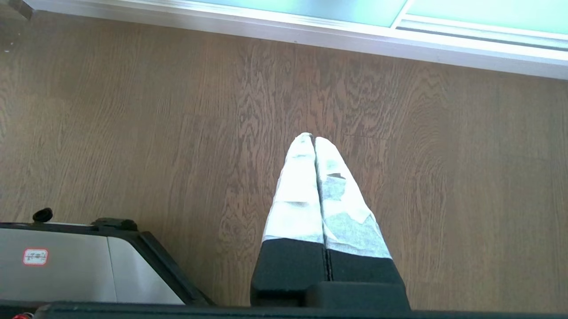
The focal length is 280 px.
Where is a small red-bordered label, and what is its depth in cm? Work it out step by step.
Location: (34, 254)
Opposite edges: (23, 256), (47, 257)
Size in pixels = √((47 - 23)² + (257 - 256)²) = 24 px
True size ≈ 3.2 cm
Distance = focal length × true size / size in pixels = 280 × 3.2 / 24 = 37.3 cm
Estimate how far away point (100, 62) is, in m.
0.707
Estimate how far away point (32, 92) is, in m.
0.685
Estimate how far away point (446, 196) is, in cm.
69.8
